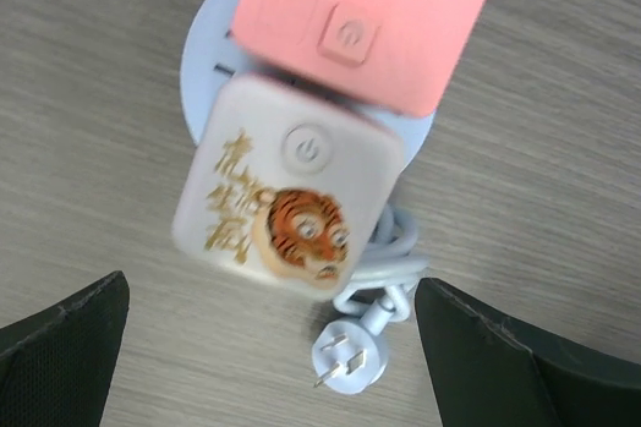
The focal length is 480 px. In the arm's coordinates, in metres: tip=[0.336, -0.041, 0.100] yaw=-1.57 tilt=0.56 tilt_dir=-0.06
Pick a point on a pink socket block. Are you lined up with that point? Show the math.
Pink socket block: pixel (372, 1)
Where the gripper would land: (276, 282)
Gap right in the picture ≈ 0.024 m
Gap up in the picture ≈ 0.080 m
Picture right, in the arm's axes = (cos(yaw), sin(yaw)) = (cos(-1.57), sin(-1.57)) = (0.001, -1.000)
Picture up, in the arm's axes = (-sin(yaw), cos(yaw)) = (1.000, 0.001)
Move = gap right × picture right + gap up × picture up = 0.024 × (0.001, -1.000) + 0.080 × (1.000, 0.001) = (0.080, -0.024) m
New position = tip + move = (0.336, -0.041) + (0.080, -0.024) = (0.416, -0.065) m
Length of the move = √(0.080² + (-0.024)²) = 0.084 m
Lined up (within 0.02 m)? 0.084 ≥ 0.02, so no
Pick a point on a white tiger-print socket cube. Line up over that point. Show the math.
White tiger-print socket cube: pixel (286, 196)
Where the gripper would land: (276, 282)
Gap right in the picture ≈ 0.003 m
Gap up in the picture ≈ 0.030 m
Picture right, in the arm's axes = (cos(yaw), sin(yaw)) = (cos(-1.57), sin(-1.57)) = (0.001, -1.000)
Picture up, in the arm's axes = (-sin(yaw), cos(yaw)) = (1.000, 0.001)
Move = gap right × picture right + gap up × picture up = 0.003 × (0.001, -1.000) + 0.030 × (1.000, 0.001) = (0.030, -0.003) m
New position = tip + move = (0.336, -0.041) + (0.030, -0.003) = (0.366, -0.044) m
Length of the move = √(0.030² + (-0.003)²) = 0.030 m
Lined up before moving (within 0.02 m)? 0.030 ≥ 0.02, so no
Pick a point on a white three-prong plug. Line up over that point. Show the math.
White three-prong plug: pixel (350, 356)
Where the gripper would land: (276, 282)
Gap right in the picture ≈ 0.038 m
Gap up in the picture ≈ -0.070 m
Picture right, in the arm's axes = (cos(yaw), sin(yaw)) = (cos(-1.57), sin(-1.57)) = (0.001, -1.000)
Picture up, in the arm's axes = (-sin(yaw), cos(yaw)) = (1.000, 0.001)
Move = gap right × picture right + gap up × picture up = 0.038 × (0.001, -1.000) + (-0.070) × (1.000, 0.001) = (-0.070, -0.038) m
New position = tip + move = (0.336, -0.041) + (-0.070, -0.038) = (0.266, -0.079) m
Length of the move = √((-0.070)² + (-0.038)²) = 0.080 m
Lined up before moving (within 0.02 m)? 0.080 ≥ 0.02, so no
